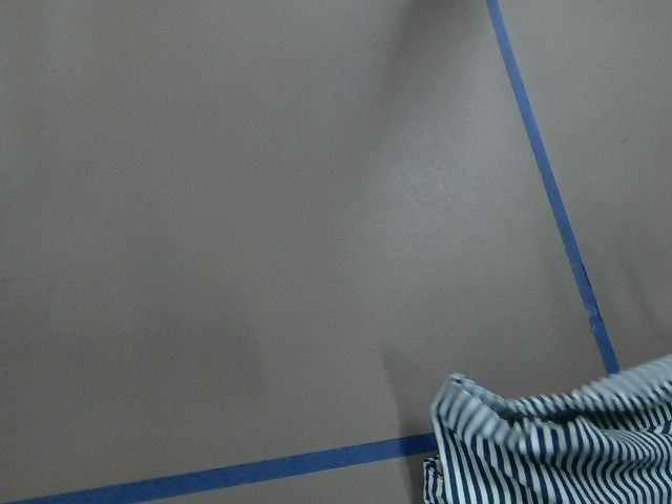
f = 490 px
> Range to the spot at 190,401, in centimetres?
About 26.7 cm.
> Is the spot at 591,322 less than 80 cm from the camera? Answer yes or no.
Yes.
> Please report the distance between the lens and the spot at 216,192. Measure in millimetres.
Roughly 311 mm from the viewpoint.
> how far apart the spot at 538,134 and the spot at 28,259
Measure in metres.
Just about 0.349 m.
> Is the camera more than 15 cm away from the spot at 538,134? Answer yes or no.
Yes.
